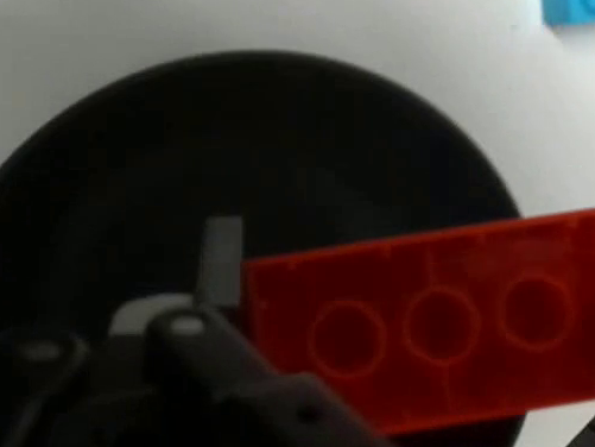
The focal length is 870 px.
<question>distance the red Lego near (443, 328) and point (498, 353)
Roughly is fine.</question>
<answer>1 centimetre</answer>
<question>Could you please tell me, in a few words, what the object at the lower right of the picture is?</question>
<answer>A red toy building brick</answer>
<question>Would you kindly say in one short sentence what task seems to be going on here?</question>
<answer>A gripper seems to be picking up or placing a toy brick.</answer>
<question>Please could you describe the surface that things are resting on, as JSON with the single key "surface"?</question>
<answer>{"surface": "a plain white or light grey surface"}</answer>
